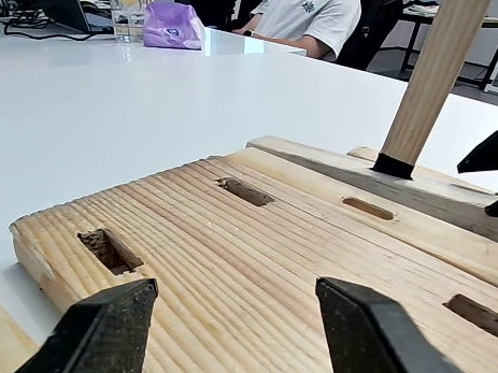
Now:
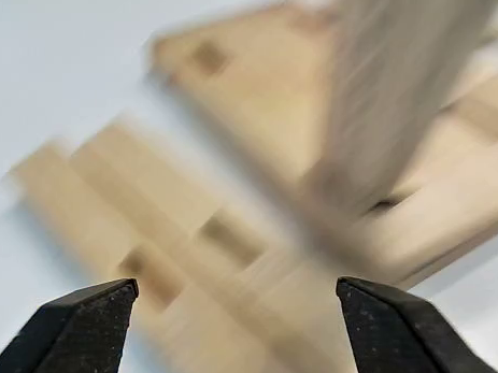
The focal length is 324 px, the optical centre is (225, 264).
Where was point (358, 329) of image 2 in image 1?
on the gripper
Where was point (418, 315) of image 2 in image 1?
on the gripper
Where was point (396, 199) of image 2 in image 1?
moved
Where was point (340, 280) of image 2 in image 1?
on the gripper
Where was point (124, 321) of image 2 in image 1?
on the gripper
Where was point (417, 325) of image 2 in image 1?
on the gripper
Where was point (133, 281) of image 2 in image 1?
on the gripper
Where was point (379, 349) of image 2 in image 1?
on the gripper
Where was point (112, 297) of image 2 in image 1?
on the gripper
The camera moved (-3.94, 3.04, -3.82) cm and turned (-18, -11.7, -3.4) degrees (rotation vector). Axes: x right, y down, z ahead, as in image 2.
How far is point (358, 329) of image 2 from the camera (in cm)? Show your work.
Match in image 1: it moves with the camera, so can't triangulate
Estimated depth ≈ 8.5 cm
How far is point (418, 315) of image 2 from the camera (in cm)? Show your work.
Match in image 1: it moves with the camera, so can't triangulate
Estimated depth ≈ 6.6 cm
